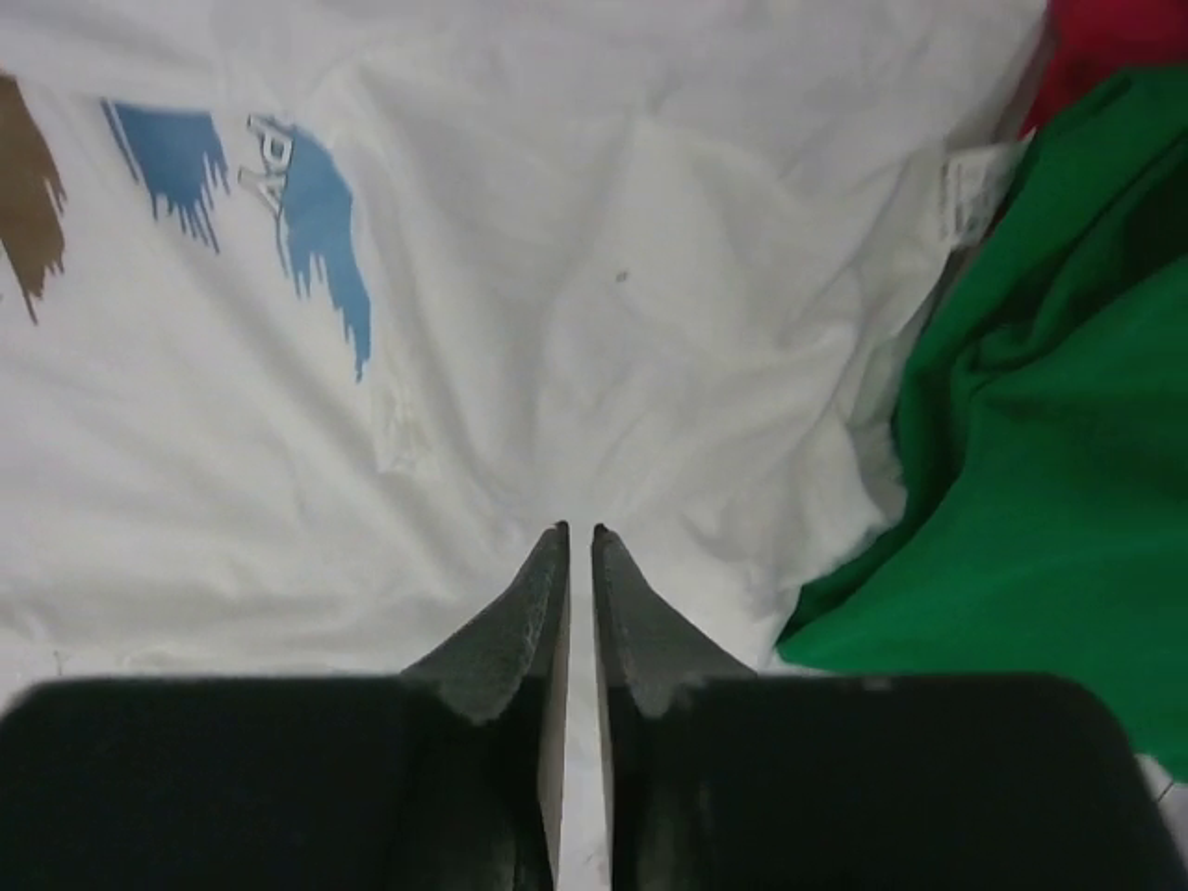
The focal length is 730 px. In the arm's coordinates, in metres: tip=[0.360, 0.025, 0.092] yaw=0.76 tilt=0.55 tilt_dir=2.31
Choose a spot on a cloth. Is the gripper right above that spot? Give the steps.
Cloth: at (401, 286)
Spot straight below the gripper: (578, 437)
Offset right in the picture ≈ -0.049 m
Offset up in the picture ≈ 0.046 m
Picture right, in the arm's axes = (cos(yaw), sin(yaw)) = (cos(0.76), sin(0.76)) = (0.725, 0.689)
Picture up, in the arm's axes = (-sin(yaw), cos(yaw)) = (-0.689, 0.725)
Move = offset right × picture right + offset up × picture up = -0.049 × (0.725, 0.689) + 0.046 × (-0.689, 0.725) = (-0.067, 0.000) m
Goal = tip + move = (0.360, 0.025) + (-0.067, 0.000) = (0.293, 0.025) m
Length of the move = √((-0.067)² + 0.000²) = 0.067 m
Lined up (within 0.02 m)? 0.067 ≥ 0.02, so no
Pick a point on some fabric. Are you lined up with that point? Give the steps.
Fabric: at (1033, 557)
Spot straight below the gripper: (578, 437)
Offset right in the picture ≈ 0.114 m
Offset up in the picture ≈ -0.017 m
Picture right, in the arm's axes = (cos(yaw), sin(yaw)) = (cos(0.76), sin(0.76)) = (0.725, 0.689)
Picture up, in the arm's axes = (-sin(yaw), cos(yaw)) = (-0.689, 0.725)
Move = offset right × picture right + offset up × picture up = 0.114 × (0.725, 0.689) + (-0.017) × (-0.689, 0.725) = (0.094, 0.066) m
Goal = tip + move = (0.360, 0.025) + (0.094, 0.066) = (0.454, 0.091) m
Length of the move = √(0.094² + 0.066²) = 0.115 m
Lined up (within 0.02 m)? 0.115 ≥ 0.02, so no
